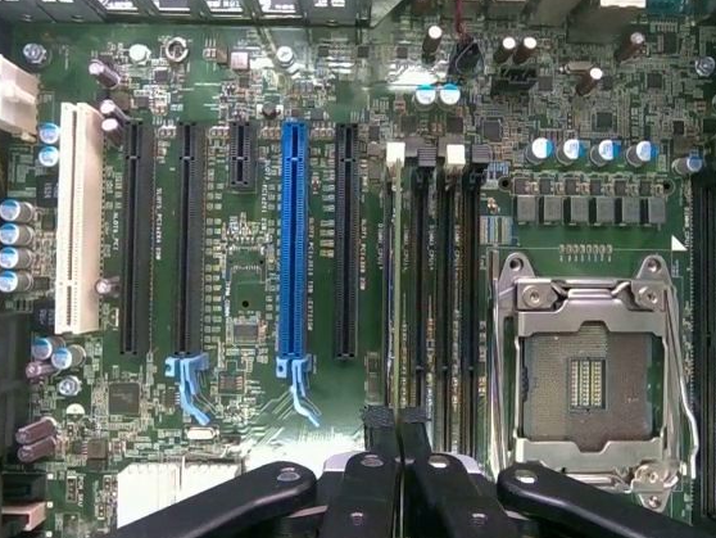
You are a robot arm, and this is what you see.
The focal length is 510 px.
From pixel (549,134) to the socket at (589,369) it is 9.5 cm.
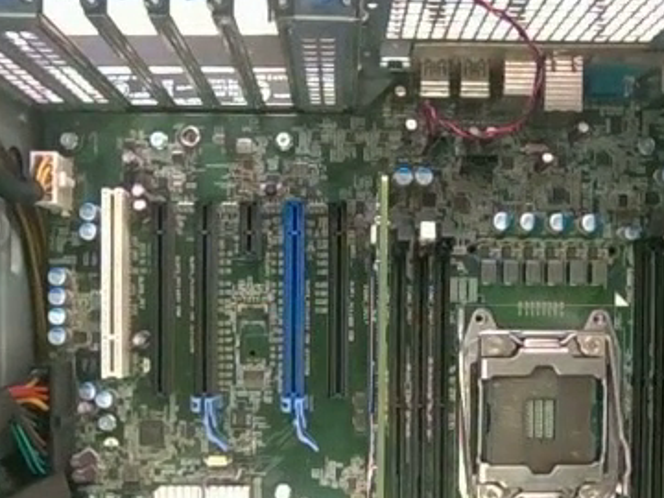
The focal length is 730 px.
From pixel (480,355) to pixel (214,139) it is 16.0 cm.
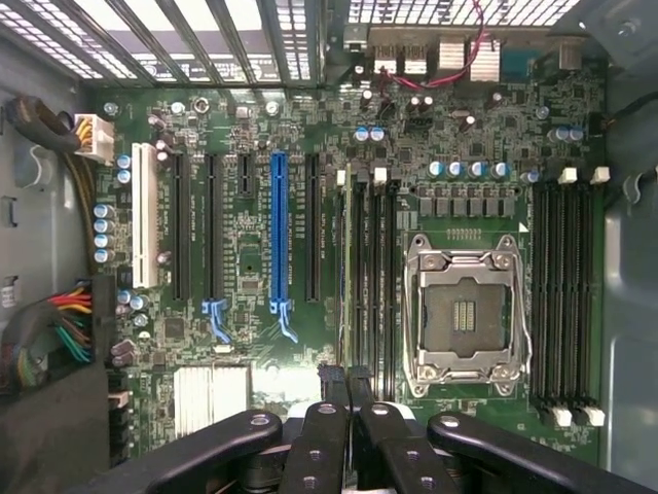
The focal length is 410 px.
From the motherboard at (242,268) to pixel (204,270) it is 2.4 cm.
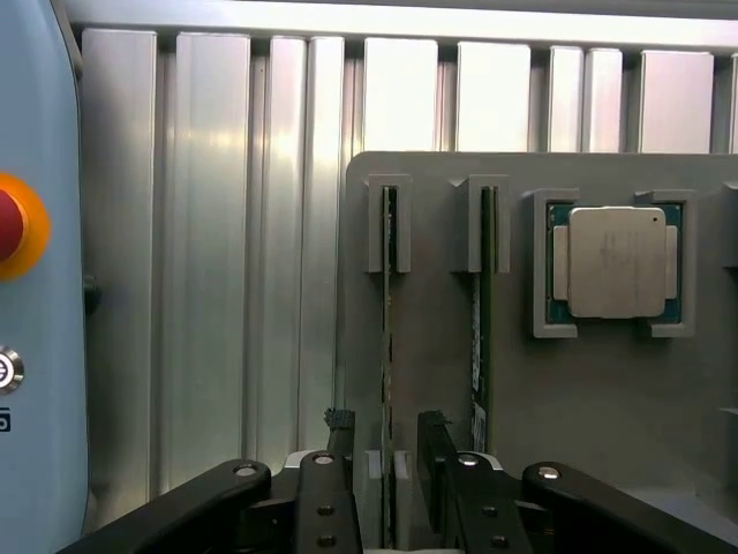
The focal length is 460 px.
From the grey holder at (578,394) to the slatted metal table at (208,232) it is 17.0 cm.
